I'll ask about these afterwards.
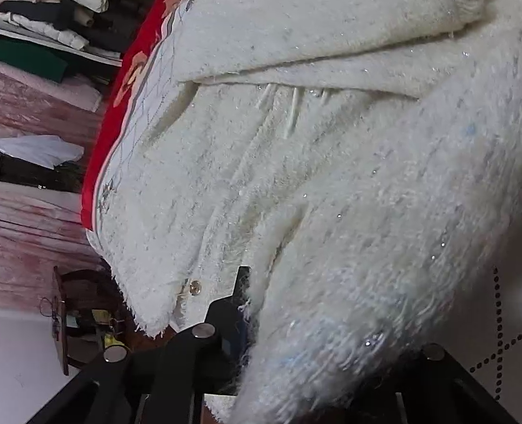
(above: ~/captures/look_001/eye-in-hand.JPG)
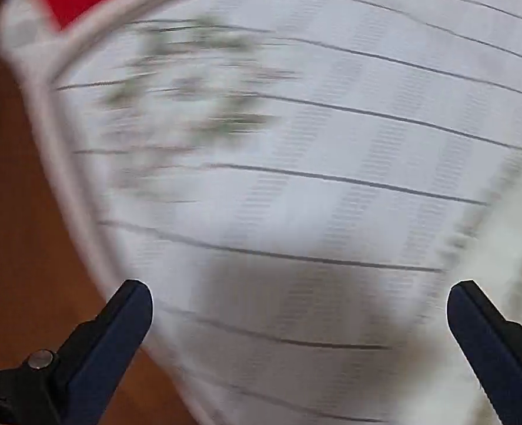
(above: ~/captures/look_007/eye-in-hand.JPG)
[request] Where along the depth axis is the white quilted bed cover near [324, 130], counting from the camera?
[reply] 24.5 cm.
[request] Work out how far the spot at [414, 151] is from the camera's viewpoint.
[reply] 24.0 cm.
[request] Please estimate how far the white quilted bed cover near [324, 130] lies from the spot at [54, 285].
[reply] 69.3 cm.
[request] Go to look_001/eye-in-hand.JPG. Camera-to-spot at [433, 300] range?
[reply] 6.0 cm.
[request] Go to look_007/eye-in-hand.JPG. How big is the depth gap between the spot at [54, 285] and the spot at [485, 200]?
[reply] 44.7 cm.
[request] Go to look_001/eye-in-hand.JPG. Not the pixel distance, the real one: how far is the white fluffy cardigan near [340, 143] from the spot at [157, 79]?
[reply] 44.0 cm.
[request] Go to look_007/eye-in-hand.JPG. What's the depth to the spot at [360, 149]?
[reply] 24.2 cm.
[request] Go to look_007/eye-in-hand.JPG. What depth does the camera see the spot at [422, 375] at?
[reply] 20.4 cm.
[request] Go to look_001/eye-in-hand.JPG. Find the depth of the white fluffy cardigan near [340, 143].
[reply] 19.2 cm.
